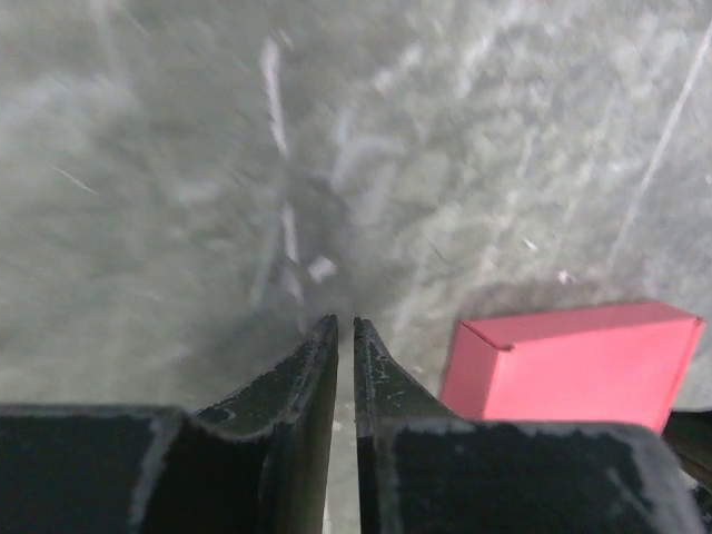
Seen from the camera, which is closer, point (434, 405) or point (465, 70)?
point (434, 405)

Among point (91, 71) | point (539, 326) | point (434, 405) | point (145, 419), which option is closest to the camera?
point (145, 419)

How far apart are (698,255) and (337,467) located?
0.21 meters

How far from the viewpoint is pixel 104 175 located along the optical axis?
11.1 cm

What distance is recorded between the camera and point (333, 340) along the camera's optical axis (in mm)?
132

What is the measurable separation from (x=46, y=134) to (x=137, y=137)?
18 millimetres

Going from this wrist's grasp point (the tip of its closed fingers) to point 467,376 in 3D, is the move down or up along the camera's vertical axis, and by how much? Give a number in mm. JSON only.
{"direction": "down", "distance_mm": 23}

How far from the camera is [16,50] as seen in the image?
96 millimetres

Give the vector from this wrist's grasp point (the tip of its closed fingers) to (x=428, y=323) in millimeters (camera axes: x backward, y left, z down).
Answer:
(-24, -30, 2)

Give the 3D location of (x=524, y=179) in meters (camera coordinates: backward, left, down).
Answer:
(-0.171, -0.060, -0.031)

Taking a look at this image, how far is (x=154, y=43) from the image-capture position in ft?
0.35

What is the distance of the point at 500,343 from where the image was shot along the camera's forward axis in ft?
0.56

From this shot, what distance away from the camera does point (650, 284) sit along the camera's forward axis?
234 millimetres

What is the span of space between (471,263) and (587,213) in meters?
0.06

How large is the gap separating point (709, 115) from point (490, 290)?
134mm

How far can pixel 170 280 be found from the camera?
12.6 centimetres

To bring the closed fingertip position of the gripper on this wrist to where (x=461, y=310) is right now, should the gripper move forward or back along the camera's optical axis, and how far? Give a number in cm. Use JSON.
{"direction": "forward", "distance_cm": 2.9}

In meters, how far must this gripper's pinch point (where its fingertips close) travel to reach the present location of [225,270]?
0.04

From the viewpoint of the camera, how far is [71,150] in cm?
10.6

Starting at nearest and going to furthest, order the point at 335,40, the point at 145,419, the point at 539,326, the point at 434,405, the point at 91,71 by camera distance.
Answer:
the point at 145,419 → the point at 434,405 → the point at 91,71 → the point at 335,40 → the point at 539,326

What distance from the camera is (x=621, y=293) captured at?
224 millimetres

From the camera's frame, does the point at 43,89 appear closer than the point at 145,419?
No

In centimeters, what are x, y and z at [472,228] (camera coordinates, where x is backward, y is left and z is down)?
(-16.7, -4.1, -1.3)

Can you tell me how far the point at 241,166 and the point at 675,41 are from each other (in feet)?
0.58

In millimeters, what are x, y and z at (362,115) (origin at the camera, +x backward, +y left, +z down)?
(-135, -2, -42)

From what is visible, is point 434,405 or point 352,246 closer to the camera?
point 434,405

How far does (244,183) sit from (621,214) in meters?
0.16
